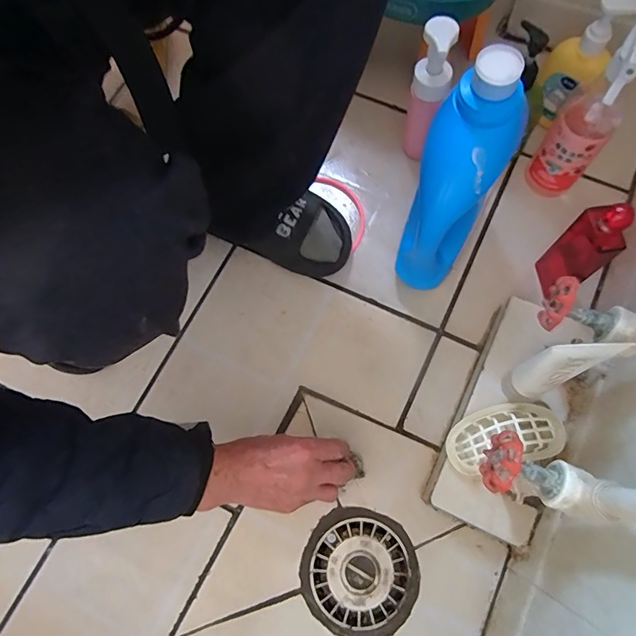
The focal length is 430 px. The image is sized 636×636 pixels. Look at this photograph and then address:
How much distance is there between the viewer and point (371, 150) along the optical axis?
0.633 m

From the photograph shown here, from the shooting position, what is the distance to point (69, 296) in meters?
0.215

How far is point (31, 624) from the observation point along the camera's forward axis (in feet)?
1.556

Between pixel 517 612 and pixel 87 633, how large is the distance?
0.444 m

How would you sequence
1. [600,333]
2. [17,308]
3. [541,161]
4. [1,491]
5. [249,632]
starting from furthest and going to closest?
[541,161]
[249,632]
[600,333]
[1,491]
[17,308]

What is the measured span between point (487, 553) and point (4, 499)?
451 mm

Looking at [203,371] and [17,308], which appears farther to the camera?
[203,371]

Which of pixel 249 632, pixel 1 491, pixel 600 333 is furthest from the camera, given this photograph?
pixel 249 632

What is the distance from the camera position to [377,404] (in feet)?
1.714

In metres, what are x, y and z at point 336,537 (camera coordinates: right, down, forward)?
(0.022, 0.254, 0.485)

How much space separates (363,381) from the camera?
535 mm

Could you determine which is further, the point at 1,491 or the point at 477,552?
the point at 477,552

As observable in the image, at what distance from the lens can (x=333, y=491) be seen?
0.452 meters

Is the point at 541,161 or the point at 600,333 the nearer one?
the point at 600,333

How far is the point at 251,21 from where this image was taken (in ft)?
1.020

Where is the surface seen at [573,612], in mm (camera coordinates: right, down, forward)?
(200, 231, 313)

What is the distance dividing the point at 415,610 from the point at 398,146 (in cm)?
60.2

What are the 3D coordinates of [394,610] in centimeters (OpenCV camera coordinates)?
(8.6, 32.3, 45.6)

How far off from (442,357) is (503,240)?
18.5 centimetres

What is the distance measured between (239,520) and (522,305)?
0.420 meters

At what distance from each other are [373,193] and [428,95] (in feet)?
0.466

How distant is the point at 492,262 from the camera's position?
0.566 meters

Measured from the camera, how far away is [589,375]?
457mm
